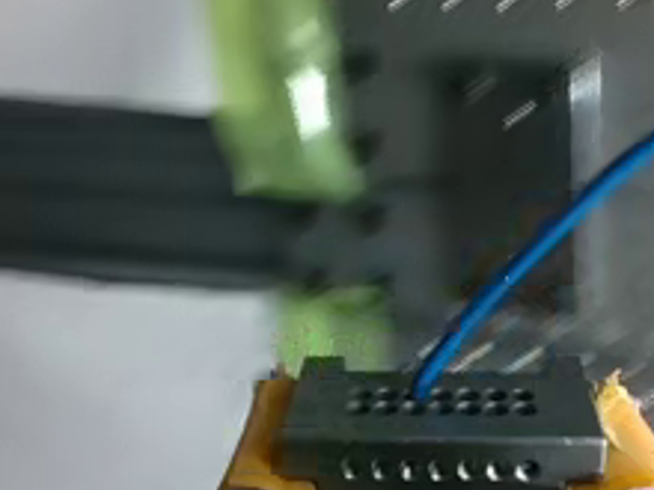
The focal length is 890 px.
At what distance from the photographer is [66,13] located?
15.04 inches

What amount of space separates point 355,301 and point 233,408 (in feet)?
0.295

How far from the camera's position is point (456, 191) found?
0.332 m

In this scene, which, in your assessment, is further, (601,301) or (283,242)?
(283,242)

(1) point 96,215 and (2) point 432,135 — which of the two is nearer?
(2) point 432,135

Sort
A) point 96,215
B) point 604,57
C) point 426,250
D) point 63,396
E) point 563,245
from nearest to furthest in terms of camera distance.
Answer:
point 604,57
point 563,245
point 426,250
point 96,215
point 63,396

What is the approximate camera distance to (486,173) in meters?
0.325

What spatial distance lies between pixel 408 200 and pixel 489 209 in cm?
3.2

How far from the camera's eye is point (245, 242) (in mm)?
386

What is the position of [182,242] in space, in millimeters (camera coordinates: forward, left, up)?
(400, 62, 1)

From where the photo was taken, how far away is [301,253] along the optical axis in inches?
14.63

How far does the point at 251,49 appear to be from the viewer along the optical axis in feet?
1.145

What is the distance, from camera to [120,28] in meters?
0.373

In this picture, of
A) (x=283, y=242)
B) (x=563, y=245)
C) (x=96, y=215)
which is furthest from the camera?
(x=96, y=215)

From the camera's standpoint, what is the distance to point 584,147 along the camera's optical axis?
12.13 inches

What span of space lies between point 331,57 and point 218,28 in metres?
0.048

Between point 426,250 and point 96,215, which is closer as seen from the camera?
point 426,250

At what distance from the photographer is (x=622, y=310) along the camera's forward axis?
0.324 m

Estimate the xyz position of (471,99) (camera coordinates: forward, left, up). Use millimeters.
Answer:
(318, -51, 52)

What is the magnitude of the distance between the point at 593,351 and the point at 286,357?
0.438 feet

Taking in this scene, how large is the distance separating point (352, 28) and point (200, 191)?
10.1cm

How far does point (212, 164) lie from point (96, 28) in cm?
7.0

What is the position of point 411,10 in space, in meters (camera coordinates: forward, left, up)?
(0.320, -0.030, 0.083)
